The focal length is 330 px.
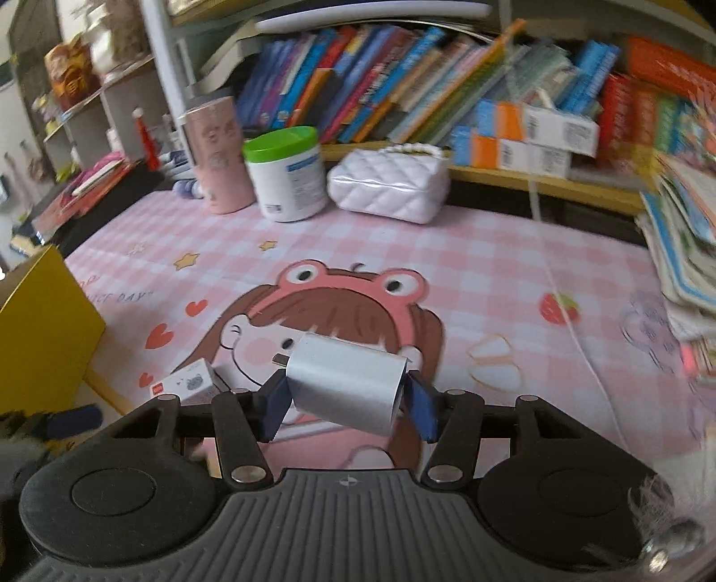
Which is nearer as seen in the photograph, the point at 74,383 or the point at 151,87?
the point at 74,383

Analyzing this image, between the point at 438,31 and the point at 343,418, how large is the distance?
0.427m

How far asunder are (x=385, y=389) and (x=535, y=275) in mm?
223

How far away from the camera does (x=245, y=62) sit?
0.447 m

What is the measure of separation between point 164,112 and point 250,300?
83.5 cm

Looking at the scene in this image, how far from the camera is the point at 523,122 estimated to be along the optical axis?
0.296m

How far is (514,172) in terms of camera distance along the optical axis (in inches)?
13.34

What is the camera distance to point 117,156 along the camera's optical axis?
70.6 cm

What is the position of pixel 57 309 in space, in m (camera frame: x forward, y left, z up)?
(0.236, 0.281, -0.011)

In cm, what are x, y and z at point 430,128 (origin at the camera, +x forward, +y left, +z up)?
(39.7, -11.4, 22.6)

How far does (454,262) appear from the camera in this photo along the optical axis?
298 millimetres

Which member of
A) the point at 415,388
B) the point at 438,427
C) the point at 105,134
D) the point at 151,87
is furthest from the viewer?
the point at 105,134

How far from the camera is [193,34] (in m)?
0.399

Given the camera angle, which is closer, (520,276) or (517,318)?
(517,318)

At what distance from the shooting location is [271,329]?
0.272 metres

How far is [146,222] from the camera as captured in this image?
1.660 feet

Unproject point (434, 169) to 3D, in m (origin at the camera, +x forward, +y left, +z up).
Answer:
(0.319, -0.091, 0.132)

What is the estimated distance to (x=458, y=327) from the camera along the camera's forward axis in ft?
0.799

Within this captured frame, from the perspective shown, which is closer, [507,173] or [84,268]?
[507,173]

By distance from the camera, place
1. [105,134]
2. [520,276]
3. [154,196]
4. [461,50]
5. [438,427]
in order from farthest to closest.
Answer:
[105,134], [154,196], [461,50], [520,276], [438,427]

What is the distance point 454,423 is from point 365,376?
0.169 feet

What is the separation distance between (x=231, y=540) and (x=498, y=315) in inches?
9.79

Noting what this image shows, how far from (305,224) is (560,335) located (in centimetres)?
29.5
